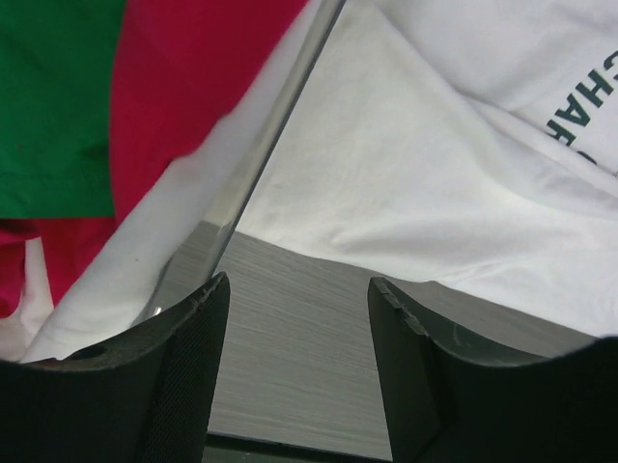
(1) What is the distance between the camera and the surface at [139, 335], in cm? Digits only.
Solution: 8.5
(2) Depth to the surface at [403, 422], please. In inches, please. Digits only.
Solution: 3.9
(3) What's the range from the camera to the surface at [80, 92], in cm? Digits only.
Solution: 13.5
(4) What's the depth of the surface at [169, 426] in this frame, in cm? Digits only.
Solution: 8.0
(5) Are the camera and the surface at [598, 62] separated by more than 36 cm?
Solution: No.
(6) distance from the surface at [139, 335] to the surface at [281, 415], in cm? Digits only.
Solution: 29.8
